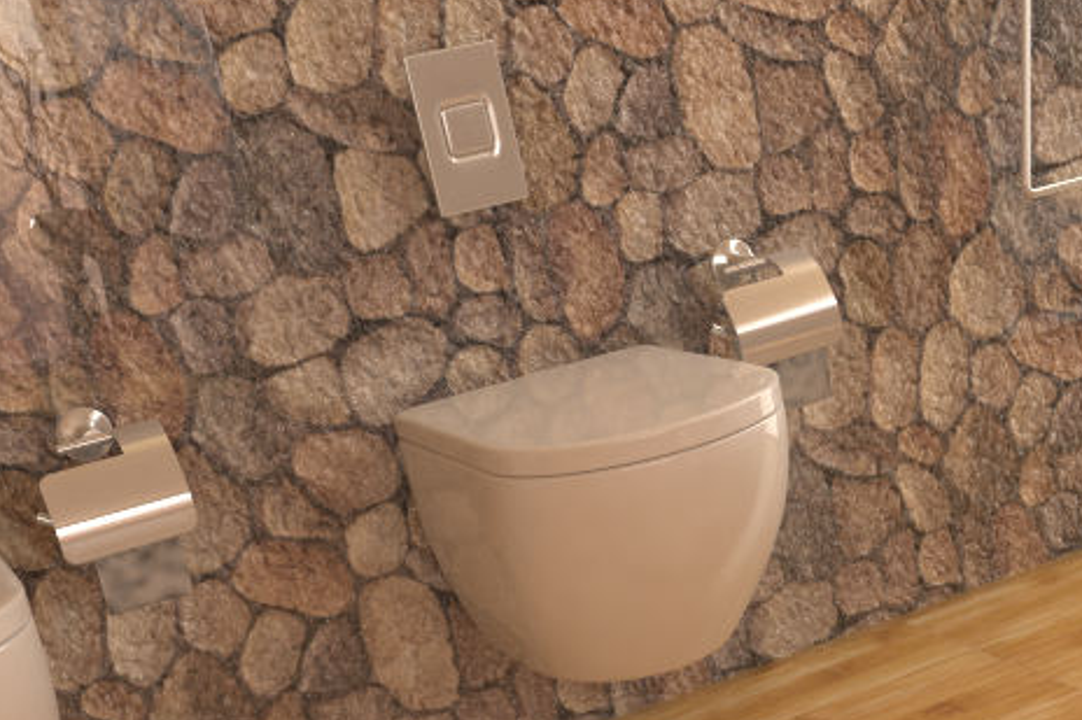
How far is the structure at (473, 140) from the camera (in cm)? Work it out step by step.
Endpoints: (448, 48), (486, 208)
True span ≈ 20.8 cm
Span in the image = sqrt((486 - 448)^2 + (208 - 48)^2) = 164 px
Focal length ≈ 2070 px
Depth = focal length * true span / span in the image = 2070 * 20.8 / 164 = 262.5 cm
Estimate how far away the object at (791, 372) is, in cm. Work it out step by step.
Endpoints: (715, 335), (829, 360)
True span ≈ 15.9 cm
Span in the image = sqrt((829 - 715)^2 + (360 - 335)^2) = 117 px
Depth = focal length * true span / span in the image = 2070 * 15.9 / 117 = 281.3 cm
